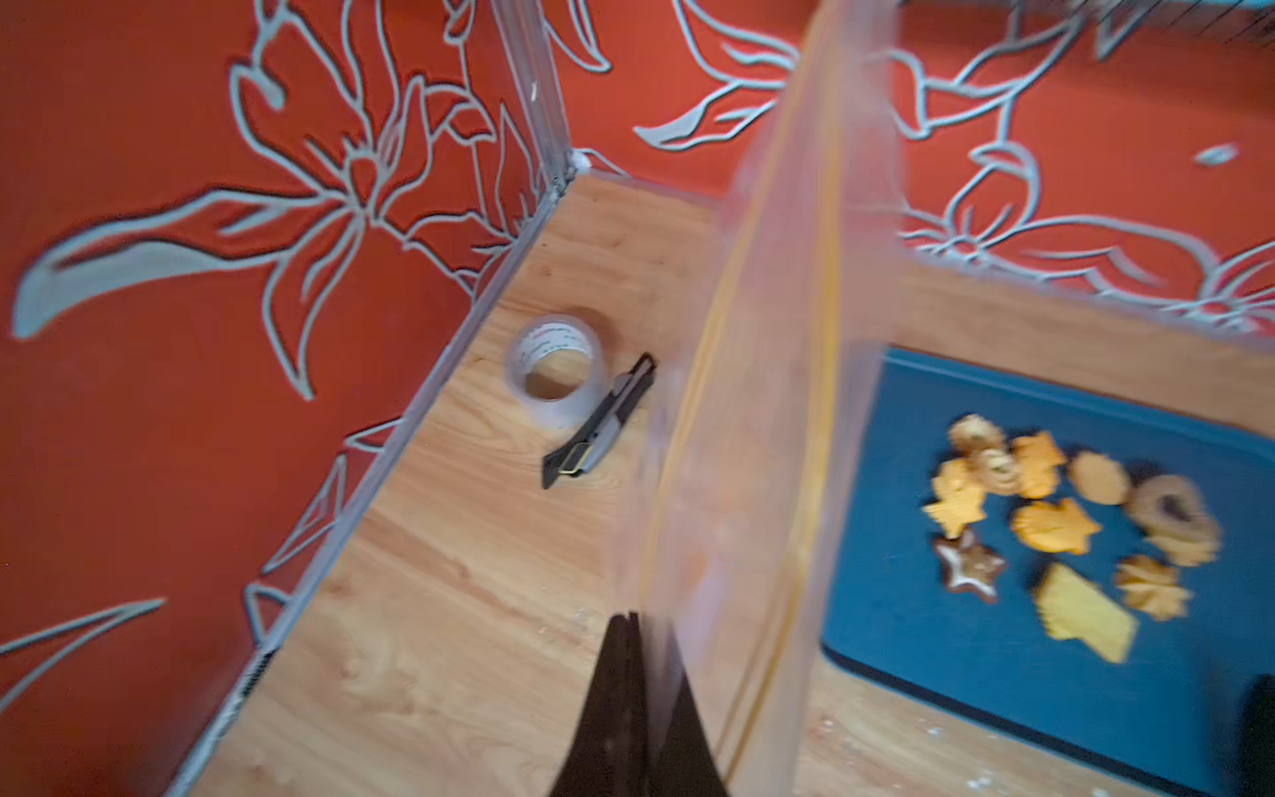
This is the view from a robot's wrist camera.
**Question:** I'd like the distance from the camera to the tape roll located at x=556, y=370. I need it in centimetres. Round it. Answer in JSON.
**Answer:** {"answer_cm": 45}

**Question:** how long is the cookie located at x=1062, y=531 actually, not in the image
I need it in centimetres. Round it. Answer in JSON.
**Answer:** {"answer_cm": 7}

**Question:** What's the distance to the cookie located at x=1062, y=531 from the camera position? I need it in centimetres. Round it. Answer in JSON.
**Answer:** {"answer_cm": 34}

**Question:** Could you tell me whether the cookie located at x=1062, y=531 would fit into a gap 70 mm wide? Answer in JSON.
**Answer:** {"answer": true}

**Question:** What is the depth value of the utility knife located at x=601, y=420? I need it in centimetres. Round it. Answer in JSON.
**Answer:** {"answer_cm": 41}

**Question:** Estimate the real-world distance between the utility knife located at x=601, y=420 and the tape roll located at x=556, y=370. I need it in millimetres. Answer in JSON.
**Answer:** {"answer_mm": 78}

